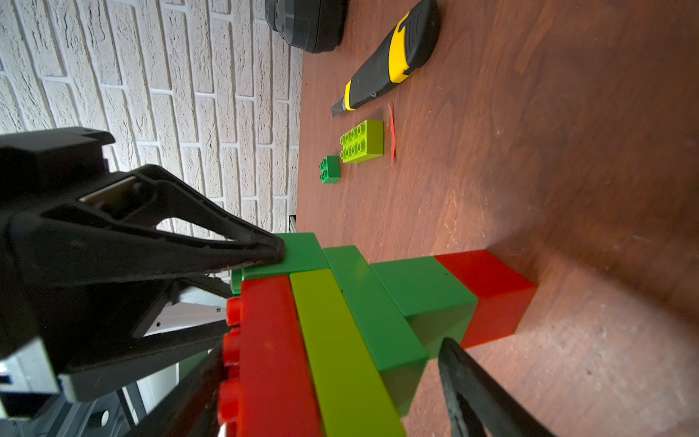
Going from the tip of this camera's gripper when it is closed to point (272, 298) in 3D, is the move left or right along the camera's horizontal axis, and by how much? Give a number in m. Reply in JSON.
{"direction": "left", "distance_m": 0.025}

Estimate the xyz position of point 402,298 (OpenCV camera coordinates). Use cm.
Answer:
(2.6, 3.2, 9.8)

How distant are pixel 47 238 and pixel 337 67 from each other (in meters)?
0.341

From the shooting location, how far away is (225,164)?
653 millimetres

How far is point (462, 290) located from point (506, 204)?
5.2cm

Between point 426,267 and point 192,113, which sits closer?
point 426,267

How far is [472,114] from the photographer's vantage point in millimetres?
143

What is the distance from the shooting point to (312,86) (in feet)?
1.538

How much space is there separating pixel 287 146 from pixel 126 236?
2.077 ft

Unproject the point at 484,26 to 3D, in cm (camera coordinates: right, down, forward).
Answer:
(8.0, -9.5, 13.3)

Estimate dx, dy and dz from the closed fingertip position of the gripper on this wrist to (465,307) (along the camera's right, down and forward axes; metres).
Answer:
(0.052, -0.015, 0.005)

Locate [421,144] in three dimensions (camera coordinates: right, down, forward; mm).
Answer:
(63, -50, 186)

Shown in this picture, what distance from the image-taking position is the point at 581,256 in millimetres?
98

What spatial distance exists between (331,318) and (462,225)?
109 mm

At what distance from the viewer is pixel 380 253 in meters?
0.249

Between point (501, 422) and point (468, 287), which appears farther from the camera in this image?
point (468, 287)

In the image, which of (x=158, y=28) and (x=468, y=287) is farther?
(x=158, y=28)

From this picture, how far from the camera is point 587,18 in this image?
9.4 cm

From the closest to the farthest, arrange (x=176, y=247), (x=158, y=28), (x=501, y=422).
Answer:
1. (x=501, y=422)
2. (x=176, y=247)
3. (x=158, y=28)

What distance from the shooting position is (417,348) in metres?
0.078

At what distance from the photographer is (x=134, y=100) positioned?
542 millimetres

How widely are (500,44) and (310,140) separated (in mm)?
410

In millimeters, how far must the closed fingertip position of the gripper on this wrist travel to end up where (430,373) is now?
131

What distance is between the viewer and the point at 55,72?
0.484m

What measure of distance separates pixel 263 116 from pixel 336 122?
36.9cm

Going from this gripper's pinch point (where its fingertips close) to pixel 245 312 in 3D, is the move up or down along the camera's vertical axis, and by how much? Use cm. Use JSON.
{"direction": "up", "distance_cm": 1.9}

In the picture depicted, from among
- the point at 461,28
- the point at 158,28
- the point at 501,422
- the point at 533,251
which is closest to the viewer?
the point at 501,422
